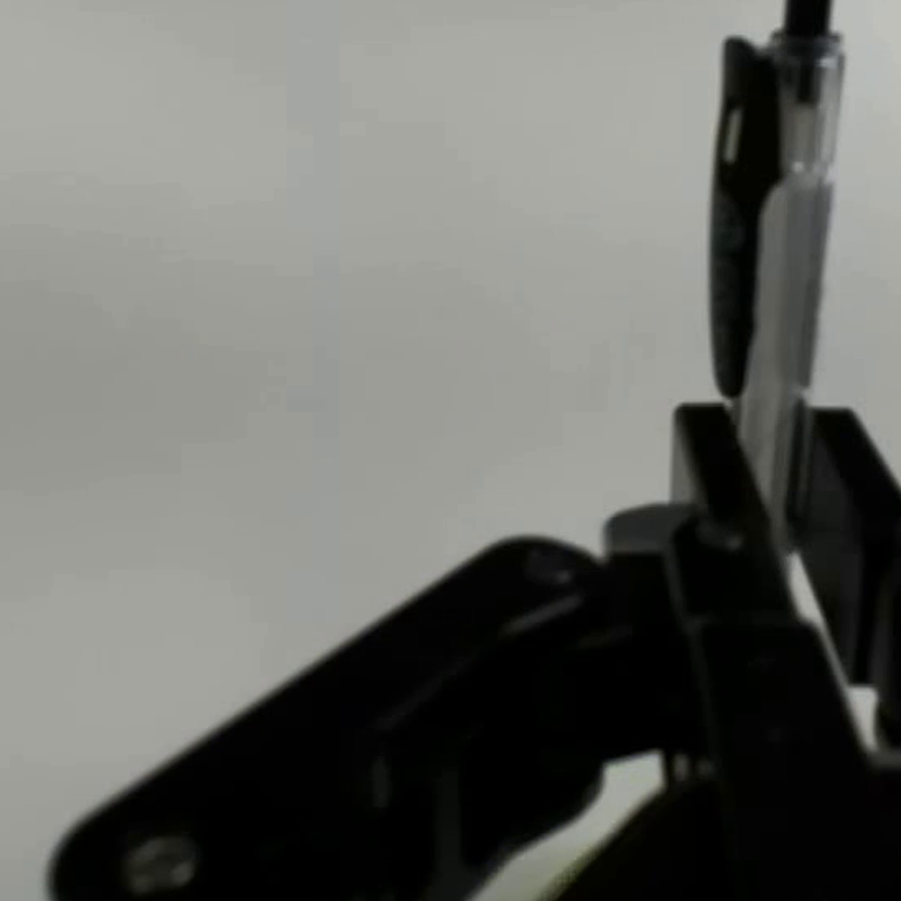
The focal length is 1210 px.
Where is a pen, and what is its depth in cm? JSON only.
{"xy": [781, 96], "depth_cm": 15.6}
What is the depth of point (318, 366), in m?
0.370
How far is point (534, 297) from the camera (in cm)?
38.3
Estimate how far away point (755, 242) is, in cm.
16.0
